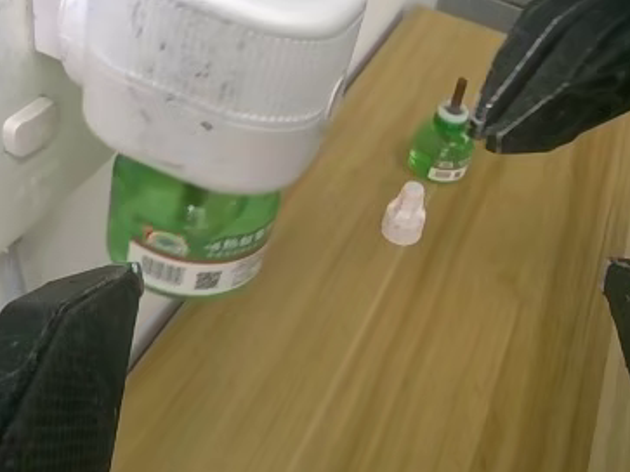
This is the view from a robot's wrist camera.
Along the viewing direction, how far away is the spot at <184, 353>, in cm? Close to 37.9 cm.
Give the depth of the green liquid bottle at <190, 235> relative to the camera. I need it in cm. It's about 16.1 cm away.
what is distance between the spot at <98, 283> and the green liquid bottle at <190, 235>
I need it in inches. My estimate is 2.9 in.
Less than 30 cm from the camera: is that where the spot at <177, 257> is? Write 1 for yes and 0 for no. 1
